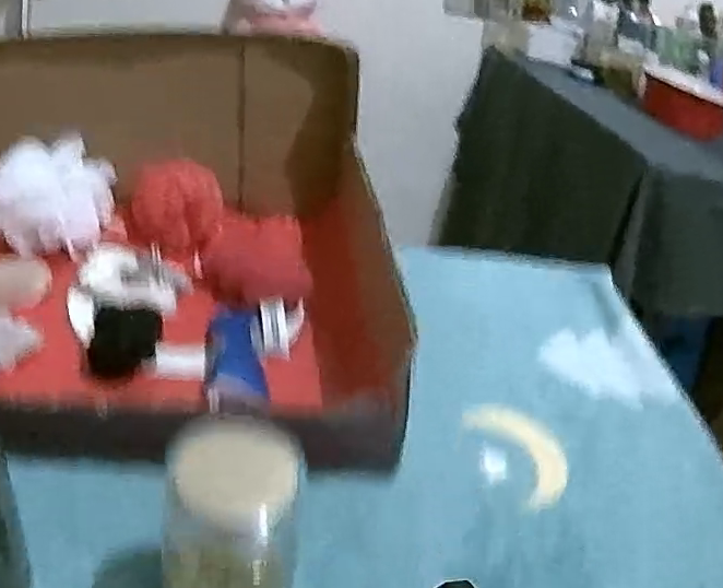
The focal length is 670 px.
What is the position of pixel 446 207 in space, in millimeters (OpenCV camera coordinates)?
(197, -197, 1522)

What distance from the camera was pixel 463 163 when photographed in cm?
143.5

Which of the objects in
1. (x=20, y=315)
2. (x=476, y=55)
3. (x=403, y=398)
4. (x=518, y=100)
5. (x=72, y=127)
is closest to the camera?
(x=403, y=398)

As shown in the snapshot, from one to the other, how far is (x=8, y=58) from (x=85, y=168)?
0.344 feet

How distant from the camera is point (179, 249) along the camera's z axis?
0.43m

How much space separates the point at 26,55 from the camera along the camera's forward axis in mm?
411

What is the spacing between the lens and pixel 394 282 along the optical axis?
0.962ft

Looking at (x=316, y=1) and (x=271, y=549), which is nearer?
(x=271, y=549)

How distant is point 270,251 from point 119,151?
0.516ft

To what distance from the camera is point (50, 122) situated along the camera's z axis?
437mm

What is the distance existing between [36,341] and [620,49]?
1.17 metres

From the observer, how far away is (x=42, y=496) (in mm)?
246

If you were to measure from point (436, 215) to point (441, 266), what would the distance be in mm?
1056

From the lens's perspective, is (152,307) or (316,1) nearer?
(152,307)

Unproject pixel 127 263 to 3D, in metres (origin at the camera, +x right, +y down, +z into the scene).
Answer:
(-0.138, -0.020, 0.384)

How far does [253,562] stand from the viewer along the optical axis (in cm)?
17.6

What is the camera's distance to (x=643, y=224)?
78.8cm
